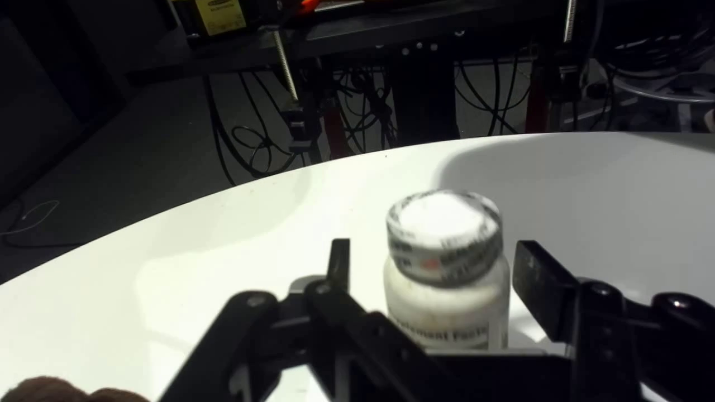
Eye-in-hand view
Question: Can you tell how far the white bottle at (447, 296) is from the camera? Use m. Reply in plain English.
Answer: The white bottle at (447, 296) lies at roughly 0.113 meters from the camera.

Question: In this picture, how far from the camera is point (672, 119)? Use m. Reply in plain English.
Answer: The distance between the camera and point (672, 119) comes out to 1.393 meters.

Question: How far into the scene is point (17, 305), counting from the camera? Use m. Reply in plain English.
Answer: The z-distance from the camera to point (17, 305) is 0.293 meters.

Question: Between point (174, 127) and the white bottle at (447, 296), what's the distance? Use m. Reply in plain English.
Answer: The distance of point (174, 127) from the white bottle at (447, 296) is about 2.430 meters.

Question: Say which is nearer to the lens: point (308, 325) or point (623, 221). Reply in plain English.
Answer: In the depth comparison of point (308, 325) and point (623, 221), the closer one is point (308, 325).

Question: Please report the distance between the lens and point (169, 220). Use m. Reply in plain English.
Answer: The camera sees point (169, 220) at a depth of 0.337 meters.

Question: Tell me how far into the scene point (23, 191) sits, measured from the camera. Use m. Reply in plain English.
Answer: Point (23, 191) lies at roughly 2.040 meters from the camera.

Question: distance from camera to point (174, 127)? Use m. Reply in plain English.
Answer: The depth of point (174, 127) is 2.259 meters.

